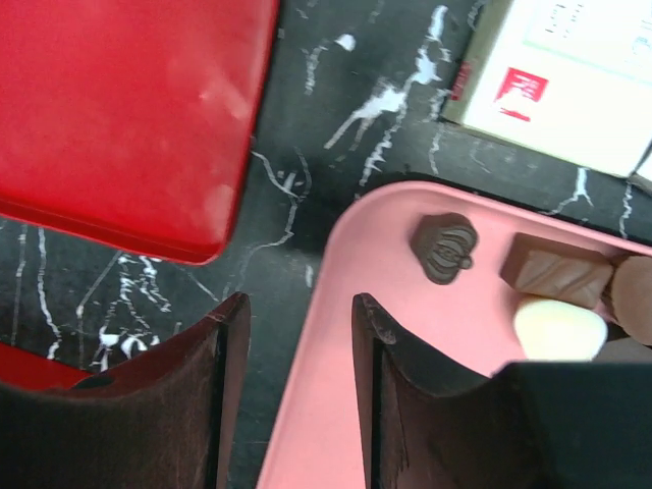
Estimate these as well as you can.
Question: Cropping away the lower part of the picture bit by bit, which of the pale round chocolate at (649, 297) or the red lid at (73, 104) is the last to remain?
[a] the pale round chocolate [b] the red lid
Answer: [b]

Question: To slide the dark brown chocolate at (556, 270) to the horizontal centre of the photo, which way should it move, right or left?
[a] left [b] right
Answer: [a]

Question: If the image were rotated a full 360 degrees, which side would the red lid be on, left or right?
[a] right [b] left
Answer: [b]

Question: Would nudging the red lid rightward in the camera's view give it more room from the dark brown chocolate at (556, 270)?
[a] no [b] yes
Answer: [a]

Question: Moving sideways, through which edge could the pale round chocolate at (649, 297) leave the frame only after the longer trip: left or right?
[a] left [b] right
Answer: [a]

